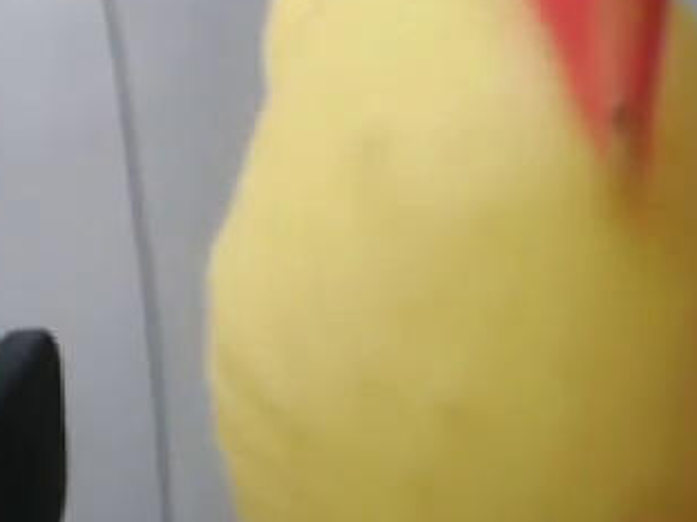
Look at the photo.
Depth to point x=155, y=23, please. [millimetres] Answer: 364 mm
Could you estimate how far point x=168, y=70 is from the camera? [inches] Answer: 14.4 in
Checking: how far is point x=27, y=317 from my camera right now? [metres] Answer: 0.338 m
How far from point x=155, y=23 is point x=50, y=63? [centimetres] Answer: 3.9 cm
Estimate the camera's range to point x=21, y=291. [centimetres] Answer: 33.8 cm
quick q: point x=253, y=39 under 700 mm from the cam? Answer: yes
